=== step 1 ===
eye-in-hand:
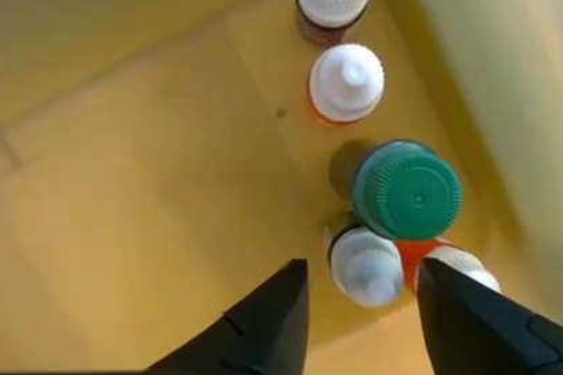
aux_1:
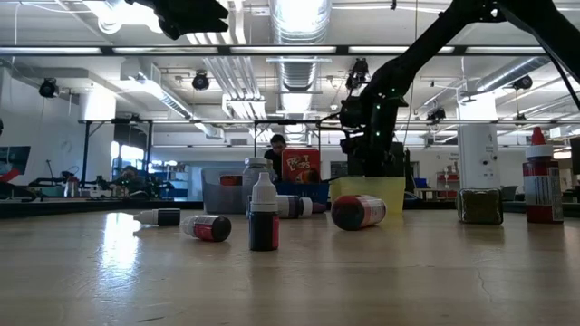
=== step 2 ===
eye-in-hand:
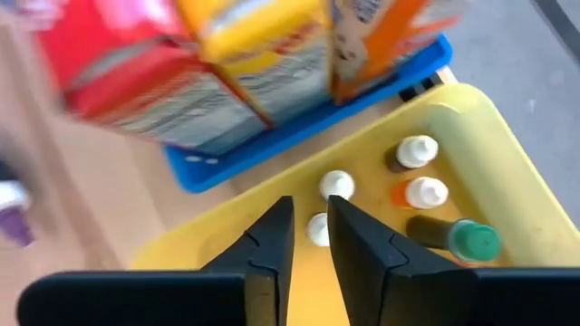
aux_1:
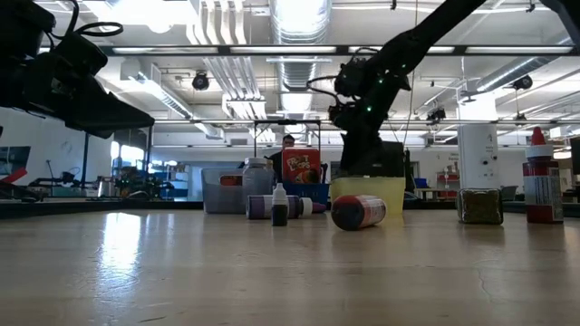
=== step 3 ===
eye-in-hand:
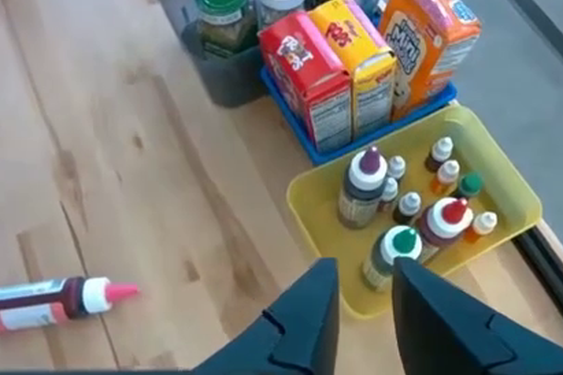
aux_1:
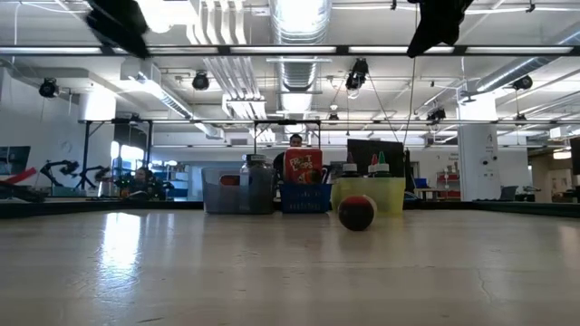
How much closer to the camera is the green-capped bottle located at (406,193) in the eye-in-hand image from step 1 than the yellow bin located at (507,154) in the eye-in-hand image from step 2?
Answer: 5.9 cm
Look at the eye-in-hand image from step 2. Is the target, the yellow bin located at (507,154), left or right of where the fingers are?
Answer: Right
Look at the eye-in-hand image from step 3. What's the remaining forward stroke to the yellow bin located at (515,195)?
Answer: 27.0 cm
